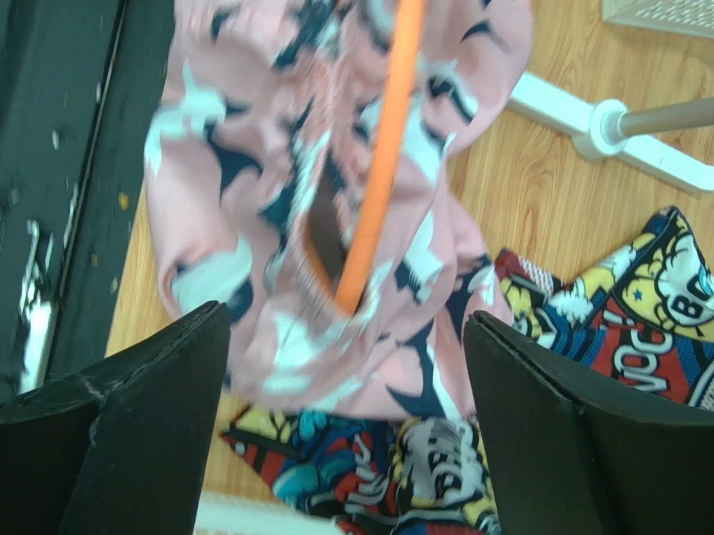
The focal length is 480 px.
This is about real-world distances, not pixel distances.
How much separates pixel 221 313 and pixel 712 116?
0.436m

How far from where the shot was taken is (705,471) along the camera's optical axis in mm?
52

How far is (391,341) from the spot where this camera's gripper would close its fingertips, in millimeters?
220

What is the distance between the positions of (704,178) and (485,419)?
0.582m

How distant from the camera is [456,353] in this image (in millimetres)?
415

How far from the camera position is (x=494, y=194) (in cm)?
47.0

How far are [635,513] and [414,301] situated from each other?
10.88 inches

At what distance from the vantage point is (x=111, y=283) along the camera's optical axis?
0.357 metres

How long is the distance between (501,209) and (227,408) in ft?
1.030

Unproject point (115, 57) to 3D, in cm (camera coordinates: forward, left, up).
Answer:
(34.1, 17.4, 15.2)

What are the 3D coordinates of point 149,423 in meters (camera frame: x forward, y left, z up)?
(0.090, 0.039, -0.029)

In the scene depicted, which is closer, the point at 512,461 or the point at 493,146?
the point at 512,461

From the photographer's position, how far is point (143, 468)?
0.286ft

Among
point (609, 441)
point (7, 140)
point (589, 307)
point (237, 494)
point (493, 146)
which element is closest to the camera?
point (609, 441)

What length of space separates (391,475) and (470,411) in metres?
0.112

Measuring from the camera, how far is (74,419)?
6.7 cm

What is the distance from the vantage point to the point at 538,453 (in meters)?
0.092

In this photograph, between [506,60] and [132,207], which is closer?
[132,207]

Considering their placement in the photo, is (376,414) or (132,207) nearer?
(132,207)

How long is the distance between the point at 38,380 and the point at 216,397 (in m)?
0.284

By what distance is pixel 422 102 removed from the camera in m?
0.347

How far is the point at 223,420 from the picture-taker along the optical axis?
1.266ft

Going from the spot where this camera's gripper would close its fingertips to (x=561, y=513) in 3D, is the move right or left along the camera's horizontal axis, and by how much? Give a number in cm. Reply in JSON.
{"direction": "right", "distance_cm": 3.8}

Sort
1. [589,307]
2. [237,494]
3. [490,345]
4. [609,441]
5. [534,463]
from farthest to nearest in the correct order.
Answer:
[589,307]
[237,494]
[490,345]
[534,463]
[609,441]

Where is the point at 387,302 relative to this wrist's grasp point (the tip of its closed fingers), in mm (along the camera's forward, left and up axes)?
(178, -23, -7)

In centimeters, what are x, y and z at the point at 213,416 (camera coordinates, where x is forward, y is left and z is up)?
(13.0, 3.9, -4.1)

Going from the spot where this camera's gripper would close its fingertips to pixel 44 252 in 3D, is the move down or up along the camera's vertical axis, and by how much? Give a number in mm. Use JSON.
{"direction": "up", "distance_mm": 27}
